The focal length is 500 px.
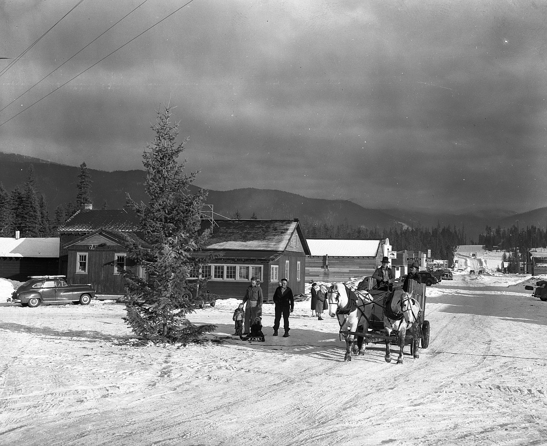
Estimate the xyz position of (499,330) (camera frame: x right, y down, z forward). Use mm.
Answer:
(8486, 4045, 18875)

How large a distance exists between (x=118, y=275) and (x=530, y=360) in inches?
1152

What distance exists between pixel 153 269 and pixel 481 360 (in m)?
8.89

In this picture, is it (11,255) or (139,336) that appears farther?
(11,255)

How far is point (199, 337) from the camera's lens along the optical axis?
14977 millimetres

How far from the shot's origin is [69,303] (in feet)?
101

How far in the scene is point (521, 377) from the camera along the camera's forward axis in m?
10.5

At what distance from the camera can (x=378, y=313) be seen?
1327cm

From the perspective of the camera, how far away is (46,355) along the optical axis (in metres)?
12.5

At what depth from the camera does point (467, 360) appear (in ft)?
41.1

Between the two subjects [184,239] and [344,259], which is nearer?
[184,239]

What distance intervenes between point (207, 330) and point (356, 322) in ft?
14.5

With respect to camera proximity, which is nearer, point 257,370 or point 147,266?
point 257,370

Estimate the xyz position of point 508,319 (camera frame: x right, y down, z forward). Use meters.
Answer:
(10.92, 4.47, 23.28)

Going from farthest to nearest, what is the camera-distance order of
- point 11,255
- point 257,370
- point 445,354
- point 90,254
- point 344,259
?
point 344,259, point 11,255, point 90,254, point 445,354, point 257,370

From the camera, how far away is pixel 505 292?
159 feet

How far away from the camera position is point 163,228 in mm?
13945

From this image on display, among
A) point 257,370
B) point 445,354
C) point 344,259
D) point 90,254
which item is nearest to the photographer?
point 257,370

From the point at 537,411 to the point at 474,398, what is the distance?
1.02 m

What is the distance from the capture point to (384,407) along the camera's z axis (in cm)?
812

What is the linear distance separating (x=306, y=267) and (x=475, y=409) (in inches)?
2058

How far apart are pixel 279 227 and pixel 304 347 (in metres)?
23.5

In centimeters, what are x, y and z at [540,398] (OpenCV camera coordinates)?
(471, 309, 886)
